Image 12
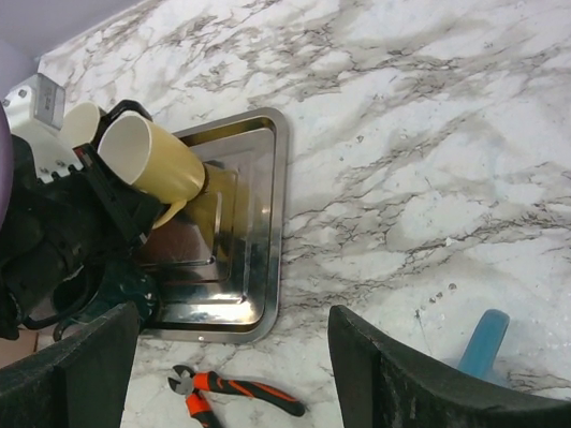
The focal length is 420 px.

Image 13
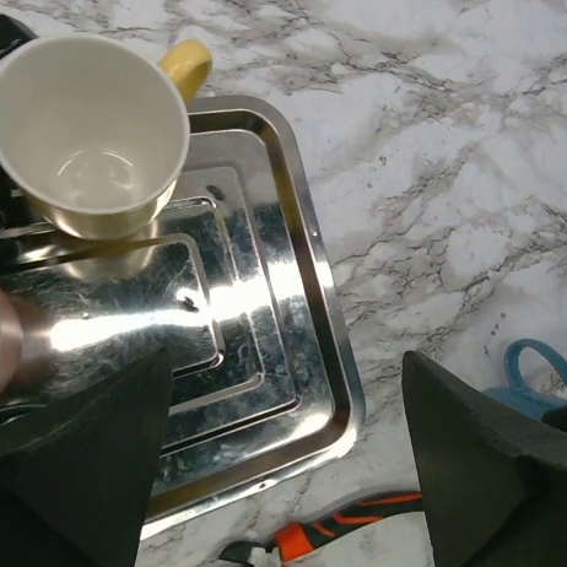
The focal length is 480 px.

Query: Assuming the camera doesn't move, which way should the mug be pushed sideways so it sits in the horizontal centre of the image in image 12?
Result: right
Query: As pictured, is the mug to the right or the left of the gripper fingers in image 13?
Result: left
